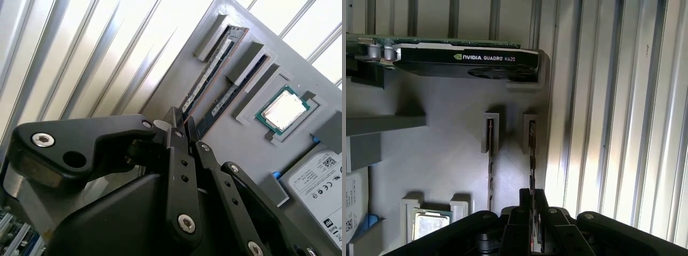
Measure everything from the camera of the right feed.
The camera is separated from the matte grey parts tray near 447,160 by 204 mm.
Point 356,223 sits 187 mm from the camera.
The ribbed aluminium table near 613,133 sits 208 mm from the camera.
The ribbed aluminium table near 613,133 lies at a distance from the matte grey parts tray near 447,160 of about 165 mm.
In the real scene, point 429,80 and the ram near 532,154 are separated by 118 mm, point to point.
